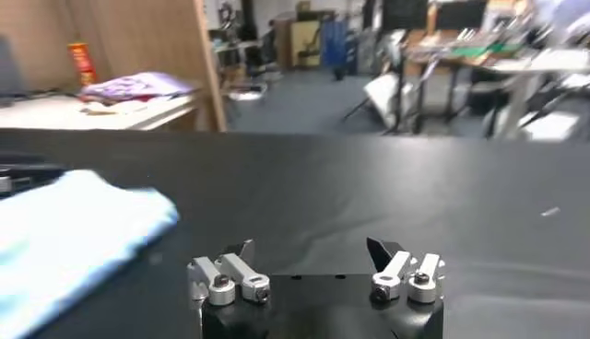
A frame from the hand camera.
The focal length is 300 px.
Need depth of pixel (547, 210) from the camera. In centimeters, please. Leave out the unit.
40.9
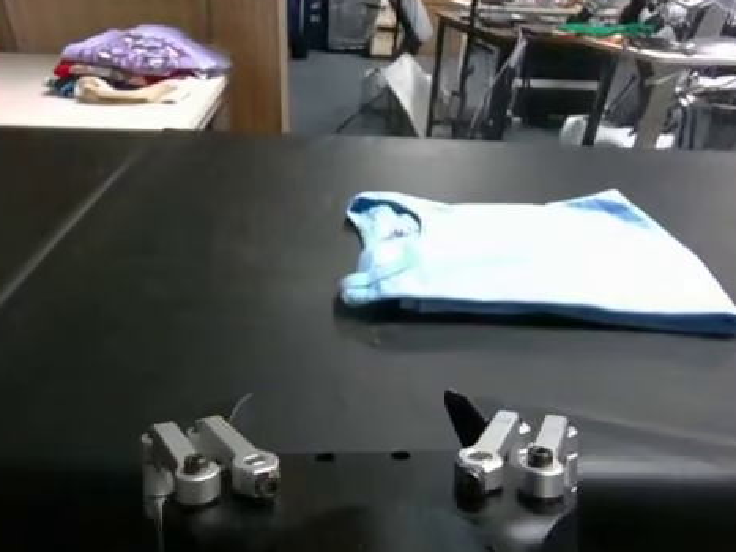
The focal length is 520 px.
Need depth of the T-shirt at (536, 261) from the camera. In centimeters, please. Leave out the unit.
44.0
